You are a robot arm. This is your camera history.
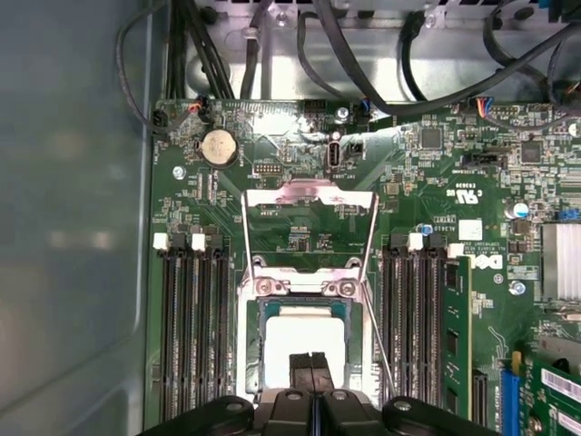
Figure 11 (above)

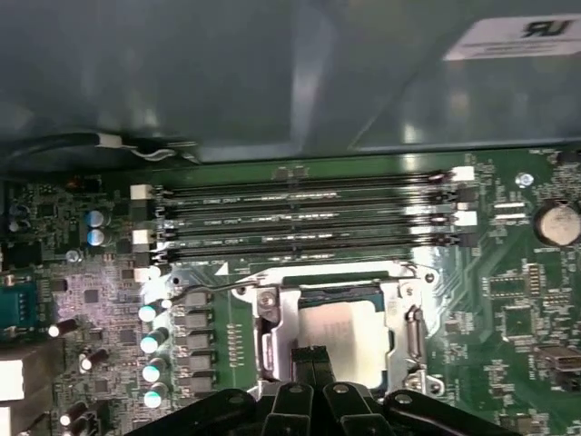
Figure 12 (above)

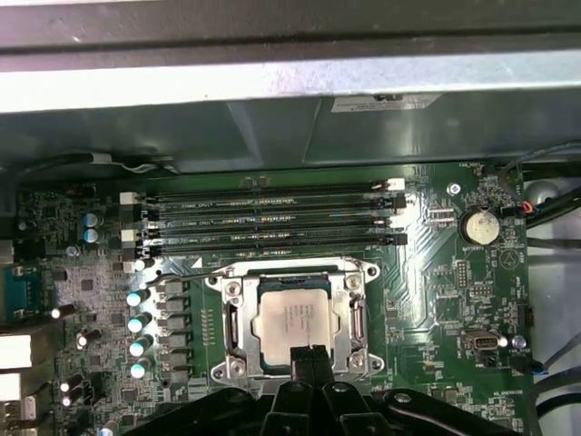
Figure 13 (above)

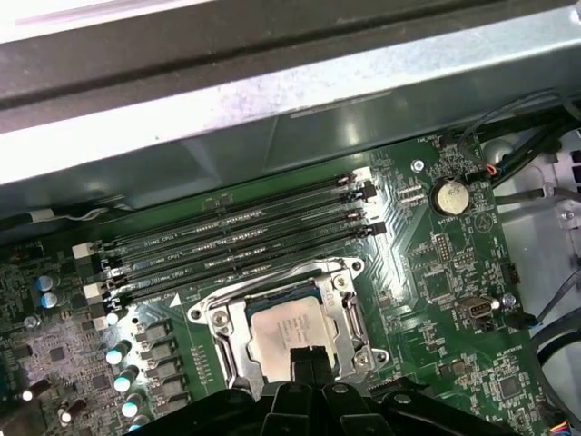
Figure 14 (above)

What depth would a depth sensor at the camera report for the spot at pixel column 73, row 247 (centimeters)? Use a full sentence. The estimated depth of the spot at pixel column 73, row 247 from the camera is 17.3 cm.
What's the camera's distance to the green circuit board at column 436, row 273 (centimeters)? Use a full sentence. The depth at the green circuit board at column 436, row 273 is 21.5 cm.
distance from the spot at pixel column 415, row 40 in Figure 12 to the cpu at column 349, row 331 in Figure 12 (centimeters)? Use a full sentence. Between the spot at pixel column 415, row 40 in Figure 12 and the cpu at column 349, row 331 in Figure 12, the distance is 13.5 cm.
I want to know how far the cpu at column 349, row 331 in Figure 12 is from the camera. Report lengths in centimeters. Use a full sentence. By my estimate, the cpu at column 349, row 331 in Figure 12 is 17.2 cm from the camera.
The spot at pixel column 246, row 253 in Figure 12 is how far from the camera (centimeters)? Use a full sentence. The spot at pixel column 246, row 253 in Figure 12 appears at a camera distance of 17.8 cm.
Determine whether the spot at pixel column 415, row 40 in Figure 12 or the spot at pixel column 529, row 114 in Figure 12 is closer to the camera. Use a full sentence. For the spot at pixel column 415, row 40 in Figure 12 versus the spot at pixel column 529, row 114 in Figure 12, closer to the camera is the spot at pixel column 415, row 40 in Figure 12.
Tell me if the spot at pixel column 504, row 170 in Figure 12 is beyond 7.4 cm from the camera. yep
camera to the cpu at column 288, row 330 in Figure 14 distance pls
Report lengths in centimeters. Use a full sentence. Along the camera's viewing axis, the cpu at column 288, row 330 in Figure 14 is 19.6 cm out.
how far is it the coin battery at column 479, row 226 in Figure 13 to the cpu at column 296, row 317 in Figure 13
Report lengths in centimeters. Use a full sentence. The Euclidean distance from the coin battery at column 479, row 226 in Figure 13 to the cpu at column 296, row 317 in Figure 13 measures 11.9 cm.
